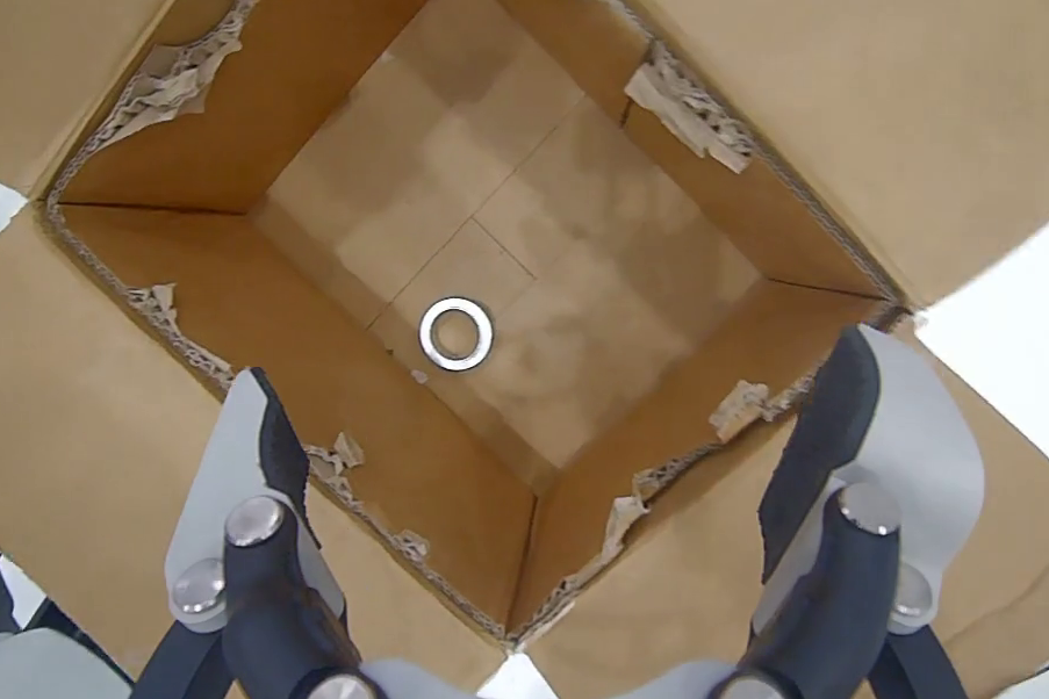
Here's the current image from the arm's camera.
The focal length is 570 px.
For a robot that picked up the box seen at (695, 44), which way would it carry it to reach the metal flanged bushing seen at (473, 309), left or right in the frame?
Answer:
left
Would the metal flanged bushing be too wide for fingers opened to 3.8 cm? Write 1 for yes and 0 for no.
Answer:
1
Which way does the box seen at (695, 44) need to move relative to the camera to reach the metal flanged bushing, farther or closer?
Answer:
farther
